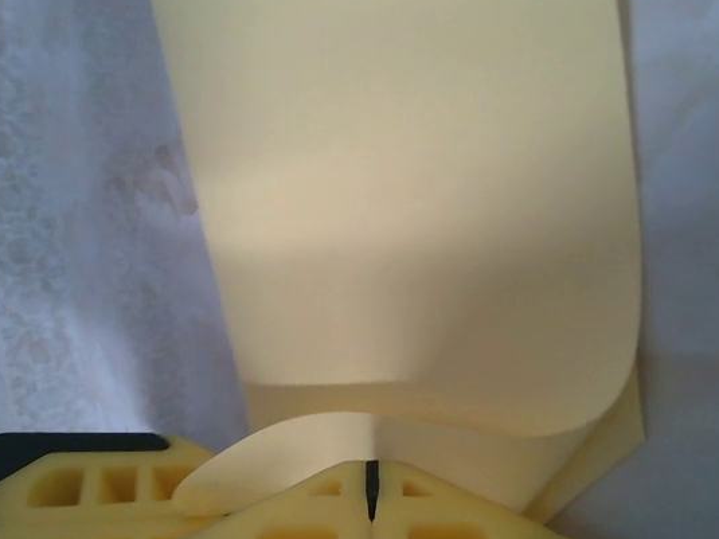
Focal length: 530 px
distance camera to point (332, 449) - 0.102 metres
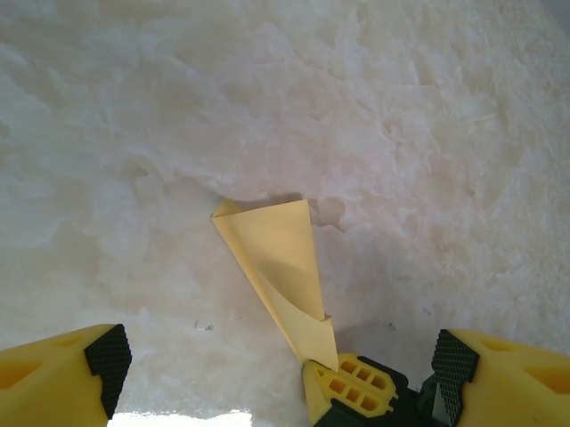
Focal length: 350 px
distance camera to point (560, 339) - 0.528 metres
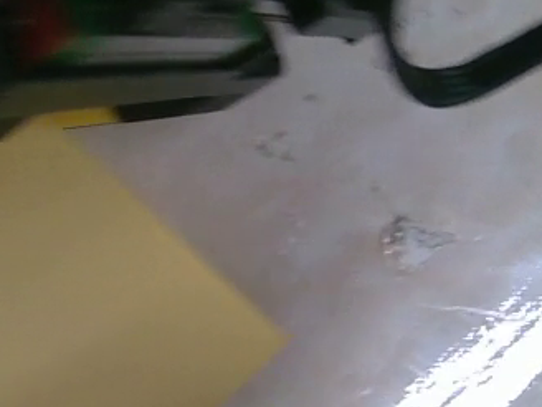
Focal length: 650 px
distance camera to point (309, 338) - 0.163 metres
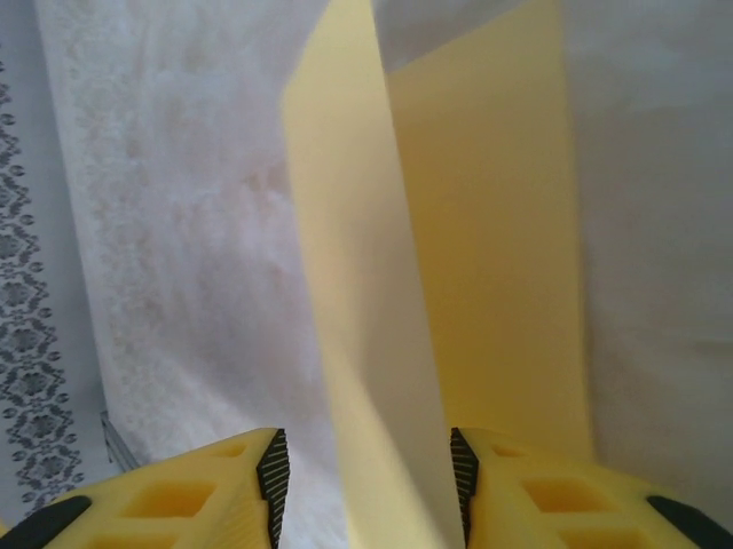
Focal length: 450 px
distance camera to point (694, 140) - 0.070 metres
